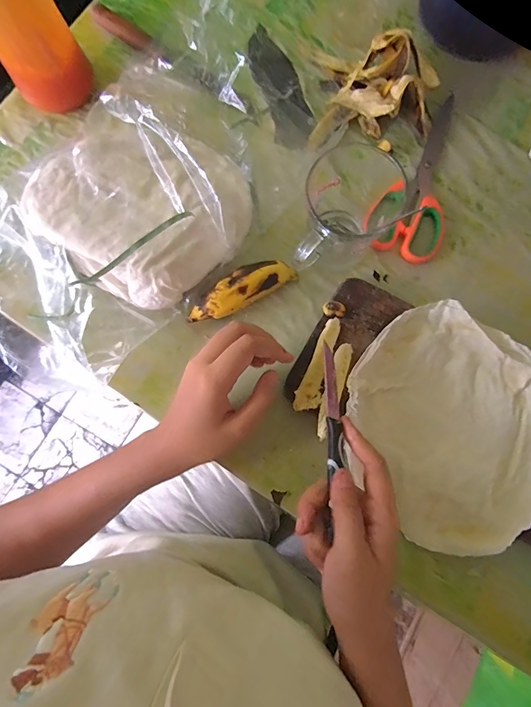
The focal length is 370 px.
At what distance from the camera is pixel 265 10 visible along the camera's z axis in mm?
417

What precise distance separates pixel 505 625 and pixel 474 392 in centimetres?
20.0

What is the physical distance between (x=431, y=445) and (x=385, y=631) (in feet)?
0.487

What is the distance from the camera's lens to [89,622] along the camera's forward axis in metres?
0.208

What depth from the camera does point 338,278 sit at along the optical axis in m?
0.363

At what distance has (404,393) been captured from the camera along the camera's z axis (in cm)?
33.3

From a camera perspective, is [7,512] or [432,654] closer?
[7,512]

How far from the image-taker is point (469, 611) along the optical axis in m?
0.318

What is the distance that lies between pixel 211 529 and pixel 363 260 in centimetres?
35.8

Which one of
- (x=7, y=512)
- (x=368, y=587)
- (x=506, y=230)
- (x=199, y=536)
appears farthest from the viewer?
(x=199, y=536)

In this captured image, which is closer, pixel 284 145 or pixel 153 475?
pixel 153 475

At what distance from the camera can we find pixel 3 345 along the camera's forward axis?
33.8 centimetres

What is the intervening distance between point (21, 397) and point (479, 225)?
1.224 metres

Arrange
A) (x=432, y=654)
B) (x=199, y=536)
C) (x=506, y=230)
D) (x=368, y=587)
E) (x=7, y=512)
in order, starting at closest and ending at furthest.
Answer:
(x=368, y=587), (x=7, y=512), (x=506, y=230), (x=199, y=536), (x=432, y=654)

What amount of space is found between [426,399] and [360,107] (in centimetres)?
30.7

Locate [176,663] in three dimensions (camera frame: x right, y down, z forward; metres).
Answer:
(-0.049, 0.169, 0.201)

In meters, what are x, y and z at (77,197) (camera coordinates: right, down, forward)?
(-0.170, -0.141, 0.335)

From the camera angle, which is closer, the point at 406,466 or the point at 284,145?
the point at 406,466

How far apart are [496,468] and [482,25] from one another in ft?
1.564

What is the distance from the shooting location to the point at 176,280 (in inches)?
13.14

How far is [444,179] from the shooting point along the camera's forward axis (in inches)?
15.10

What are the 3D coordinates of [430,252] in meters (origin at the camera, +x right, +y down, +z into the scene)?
(0.166, -0.102, 0.373)

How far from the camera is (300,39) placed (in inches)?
16.39
